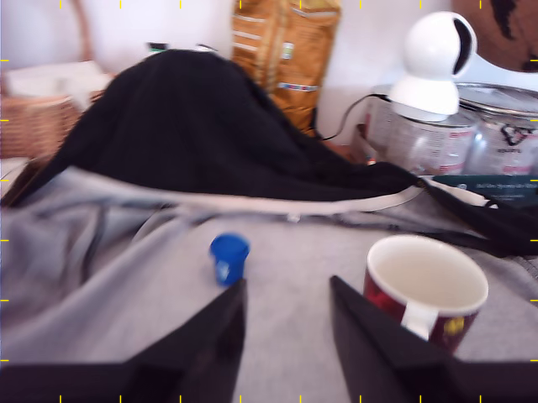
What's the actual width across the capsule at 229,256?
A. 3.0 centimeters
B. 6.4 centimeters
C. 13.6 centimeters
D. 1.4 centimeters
A
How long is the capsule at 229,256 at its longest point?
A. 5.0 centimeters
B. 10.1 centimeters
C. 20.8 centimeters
A
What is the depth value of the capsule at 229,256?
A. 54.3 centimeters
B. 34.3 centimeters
B
